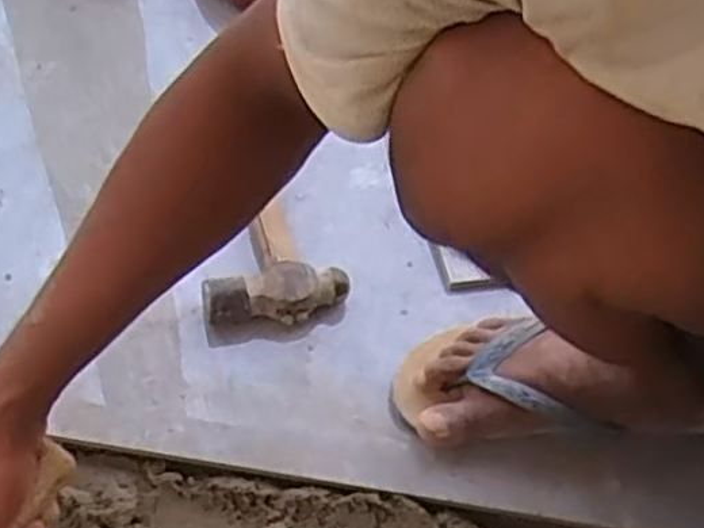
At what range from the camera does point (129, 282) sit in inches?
18.49

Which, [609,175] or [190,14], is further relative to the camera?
[190,14]

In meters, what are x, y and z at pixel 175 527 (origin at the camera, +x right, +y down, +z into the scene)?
(-0.129, 0.193, 0.616)

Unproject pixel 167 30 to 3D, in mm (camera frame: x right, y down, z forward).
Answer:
(-197, -246, 923)

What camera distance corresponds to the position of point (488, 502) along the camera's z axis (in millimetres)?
646

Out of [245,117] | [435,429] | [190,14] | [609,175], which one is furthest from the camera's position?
[190,14]

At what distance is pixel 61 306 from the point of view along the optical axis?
17.78 inches

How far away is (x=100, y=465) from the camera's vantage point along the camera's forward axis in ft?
2.098

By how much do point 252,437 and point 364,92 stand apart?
359mm

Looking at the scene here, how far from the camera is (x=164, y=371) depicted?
67.7 cm

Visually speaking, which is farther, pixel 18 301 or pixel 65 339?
pixel 18 301

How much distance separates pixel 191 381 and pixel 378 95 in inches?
14.90

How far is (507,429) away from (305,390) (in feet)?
0.492

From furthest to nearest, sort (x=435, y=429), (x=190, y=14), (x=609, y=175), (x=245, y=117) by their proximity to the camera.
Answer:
1. (x=190, y=14)
2. (x=435, y=429)
3. (x=245, y=117)
4. (x=609, y=175)

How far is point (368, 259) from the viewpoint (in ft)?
2.505

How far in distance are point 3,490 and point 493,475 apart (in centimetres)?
36.1

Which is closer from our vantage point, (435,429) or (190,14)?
(435,429)

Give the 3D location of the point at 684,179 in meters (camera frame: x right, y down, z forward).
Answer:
(0.104, -0.026, 0.306)

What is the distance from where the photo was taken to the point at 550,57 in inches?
11.26

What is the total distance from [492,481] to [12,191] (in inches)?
18.77

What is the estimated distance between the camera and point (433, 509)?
2.099 feet

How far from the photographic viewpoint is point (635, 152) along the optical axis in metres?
0.299

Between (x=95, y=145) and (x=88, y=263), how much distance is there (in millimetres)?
396
